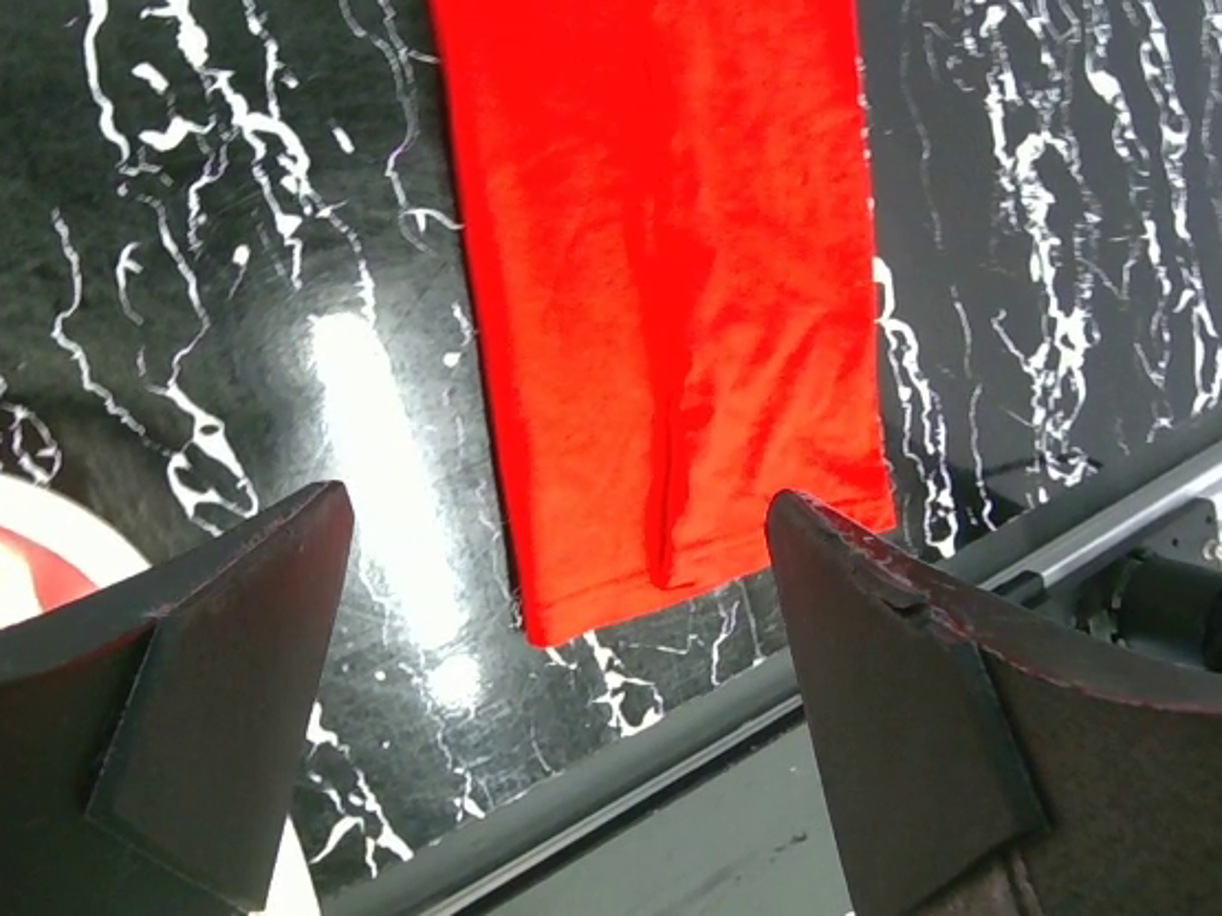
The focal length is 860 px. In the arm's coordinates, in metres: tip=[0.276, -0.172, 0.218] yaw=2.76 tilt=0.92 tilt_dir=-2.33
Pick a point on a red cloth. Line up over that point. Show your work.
Red cloth: pixel (646, 14)
Spot straight below the gripper: (330, 425)
Offset right in the picture ≈ 0.132 m
Offset up in the picture ≈ 0.180 m
Picture right, in the arm's axes = (cos(yaw), sin(yaw)) = (cos(2.76), sin(2.76)) = (-0.928, 0.372)
Picture up, in the arm's axes = (-sin(yaw), cos(yaw)) = (-0.372, -0.928)
Move = offset right × picture right + offset up × picture up = 0.132 × (-0.928, 0.372) + 0.180 × (-0.372, -0.928) = (-0.189, -0.118) m
New position = tip + move = (0.276, -0.172) + (-0.189, -0.118) = (0.087, -0.290) m
Length of the move = √((-0.189)² + (-0.118)²) = 0.223 m
Lined up already (within 0.02 m)? 0.223 ≥ 0.02, so no
